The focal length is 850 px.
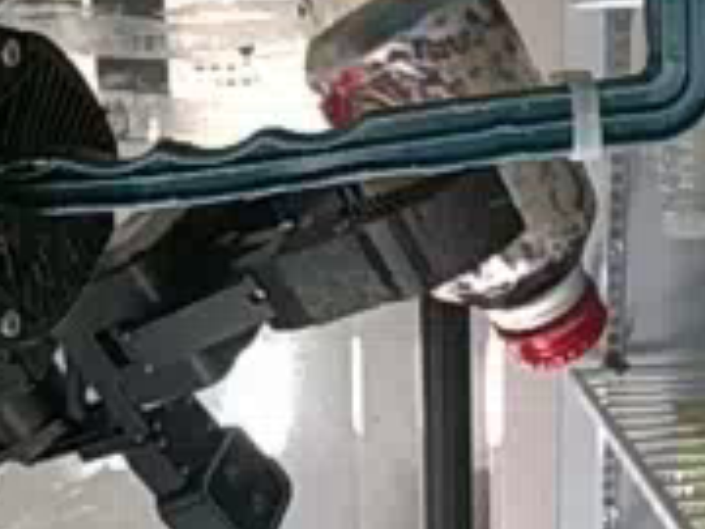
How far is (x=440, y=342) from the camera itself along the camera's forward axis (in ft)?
2.197

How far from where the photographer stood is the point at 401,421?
0.716m

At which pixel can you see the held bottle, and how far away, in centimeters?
[550,225], 26.2 centimeters

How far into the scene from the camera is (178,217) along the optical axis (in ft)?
1.018

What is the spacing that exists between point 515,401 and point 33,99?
23.42 inches

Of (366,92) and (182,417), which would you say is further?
(182,417)

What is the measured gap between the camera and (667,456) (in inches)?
22.21

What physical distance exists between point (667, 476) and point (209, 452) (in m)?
0.334

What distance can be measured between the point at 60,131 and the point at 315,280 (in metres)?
0.120

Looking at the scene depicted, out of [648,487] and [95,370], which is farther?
[648,487]

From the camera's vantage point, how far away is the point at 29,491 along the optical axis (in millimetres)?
717

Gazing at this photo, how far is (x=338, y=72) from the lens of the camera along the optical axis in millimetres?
246

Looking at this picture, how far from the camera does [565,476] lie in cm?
70.7

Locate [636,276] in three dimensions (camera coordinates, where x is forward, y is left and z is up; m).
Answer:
(0.662, -0.223, -0.009)

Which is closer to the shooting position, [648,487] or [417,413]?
[648,487]

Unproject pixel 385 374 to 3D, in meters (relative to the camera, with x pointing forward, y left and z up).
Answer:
(0.705, -0.028, -0.088)

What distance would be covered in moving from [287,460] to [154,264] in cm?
45.9

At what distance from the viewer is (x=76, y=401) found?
0.385m
